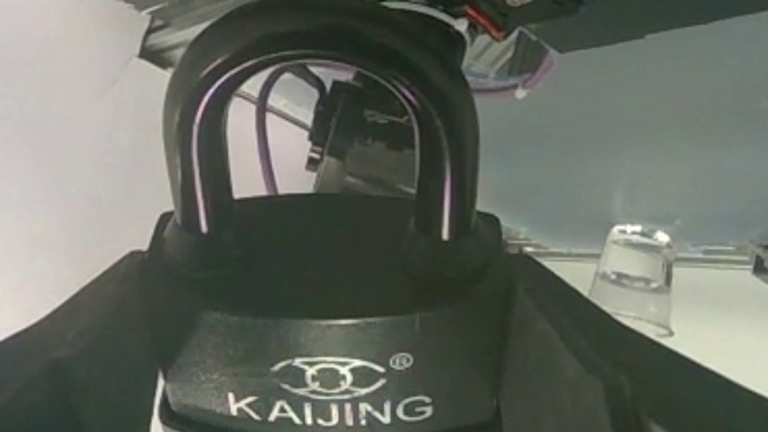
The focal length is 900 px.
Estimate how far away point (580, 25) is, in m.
0.525
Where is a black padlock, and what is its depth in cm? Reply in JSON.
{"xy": [326, 298], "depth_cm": 12.1}
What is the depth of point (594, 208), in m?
0.867
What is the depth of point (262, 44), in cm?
10.7
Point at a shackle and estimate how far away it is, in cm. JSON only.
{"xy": [308, 28], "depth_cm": 10.6}
